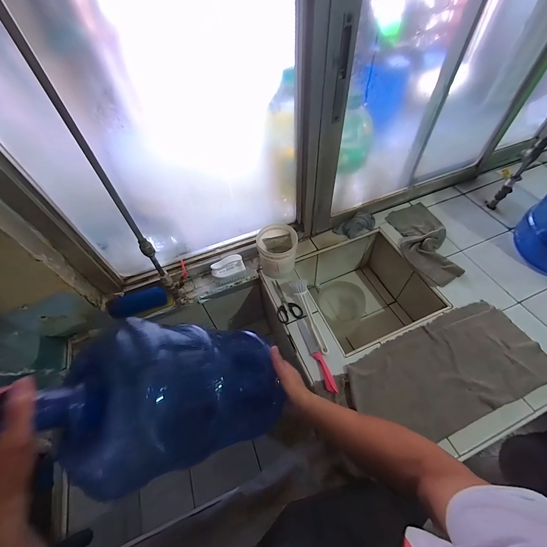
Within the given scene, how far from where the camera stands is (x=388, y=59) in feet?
4.880

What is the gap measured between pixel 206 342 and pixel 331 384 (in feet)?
1.027

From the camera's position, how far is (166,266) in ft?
2.522

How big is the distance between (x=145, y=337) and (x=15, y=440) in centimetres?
16.9

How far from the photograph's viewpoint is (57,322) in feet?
2.169

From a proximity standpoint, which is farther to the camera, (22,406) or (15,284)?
(15,284)

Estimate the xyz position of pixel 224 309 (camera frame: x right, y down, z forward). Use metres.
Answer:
(-0.180, 0.134, 0.954)

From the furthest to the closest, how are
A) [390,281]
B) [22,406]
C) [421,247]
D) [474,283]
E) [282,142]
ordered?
[390,281]
[421,247]
[474,283]
[282,142]
[22,406]

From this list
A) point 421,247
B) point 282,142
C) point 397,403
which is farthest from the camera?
point 421,247

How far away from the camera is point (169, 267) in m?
0.776

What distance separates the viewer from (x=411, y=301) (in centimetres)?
86.4

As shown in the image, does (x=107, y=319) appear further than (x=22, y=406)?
Yes

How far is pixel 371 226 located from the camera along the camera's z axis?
86.9 centimetres

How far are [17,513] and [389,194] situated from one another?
3.417ft

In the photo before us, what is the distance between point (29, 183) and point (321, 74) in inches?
23.20

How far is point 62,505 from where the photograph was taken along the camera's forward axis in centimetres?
50.6

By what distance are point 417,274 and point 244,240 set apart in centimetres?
53.6

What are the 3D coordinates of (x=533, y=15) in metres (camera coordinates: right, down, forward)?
(0.613, -0.608, 0.612)

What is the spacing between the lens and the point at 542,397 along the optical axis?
1.936 feet

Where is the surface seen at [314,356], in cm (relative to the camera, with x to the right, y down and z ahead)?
(10.1, 20.6, 64.8)

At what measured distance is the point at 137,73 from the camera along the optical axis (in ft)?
6.334

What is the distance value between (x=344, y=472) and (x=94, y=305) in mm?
688

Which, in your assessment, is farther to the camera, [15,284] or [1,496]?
[15,284]
